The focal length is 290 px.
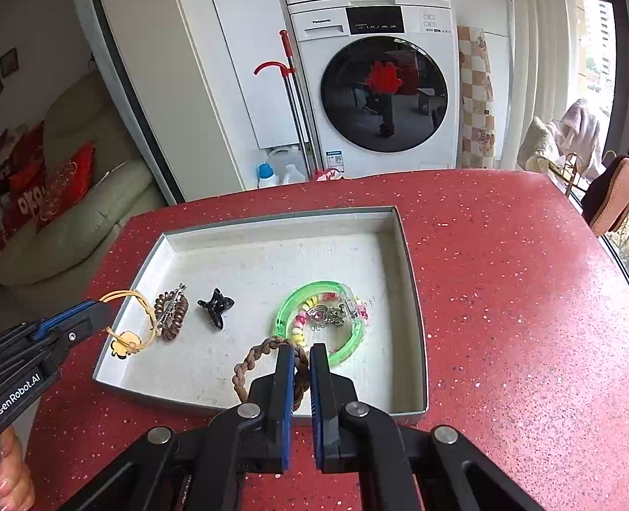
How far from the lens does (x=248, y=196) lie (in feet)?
1.424

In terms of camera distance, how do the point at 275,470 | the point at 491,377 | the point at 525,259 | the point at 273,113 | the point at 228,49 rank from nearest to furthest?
1. the point at 275,470
2. the point at 491,377
3. the point at 525,259
4. the point at 228,49
5. the point at 273,113

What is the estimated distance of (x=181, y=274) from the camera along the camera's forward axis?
330 mm

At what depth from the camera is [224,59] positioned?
86.7 cm

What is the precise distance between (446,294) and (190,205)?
0.406 metres

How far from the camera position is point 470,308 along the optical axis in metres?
0.236

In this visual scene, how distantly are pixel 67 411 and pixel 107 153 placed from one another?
1286 mm

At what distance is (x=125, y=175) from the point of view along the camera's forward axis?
872mm

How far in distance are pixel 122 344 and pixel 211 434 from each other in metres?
0.155

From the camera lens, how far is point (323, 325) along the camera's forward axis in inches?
9.65

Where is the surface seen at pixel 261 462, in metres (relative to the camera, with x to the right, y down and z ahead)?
(-0.012, 0.050, 0.057)

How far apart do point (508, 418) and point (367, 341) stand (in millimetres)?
137

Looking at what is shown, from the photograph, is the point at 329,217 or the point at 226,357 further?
the point at 329,217

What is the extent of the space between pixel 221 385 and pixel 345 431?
187 mm

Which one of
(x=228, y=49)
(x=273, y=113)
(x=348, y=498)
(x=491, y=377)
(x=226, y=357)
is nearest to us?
(x=348, y=498)

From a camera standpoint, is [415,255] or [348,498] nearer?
[348,498]

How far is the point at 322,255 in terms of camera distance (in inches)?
12.15

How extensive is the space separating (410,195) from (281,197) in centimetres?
18.2

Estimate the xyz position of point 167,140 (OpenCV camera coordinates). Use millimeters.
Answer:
(-506, -416, 873)

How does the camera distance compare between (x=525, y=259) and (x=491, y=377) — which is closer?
(x=491, y=377)

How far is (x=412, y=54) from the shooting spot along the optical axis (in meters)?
0.840

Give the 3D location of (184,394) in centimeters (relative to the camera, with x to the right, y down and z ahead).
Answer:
(-11.5, 12.2, 21.8)

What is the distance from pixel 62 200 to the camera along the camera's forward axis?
91.2 centimetres
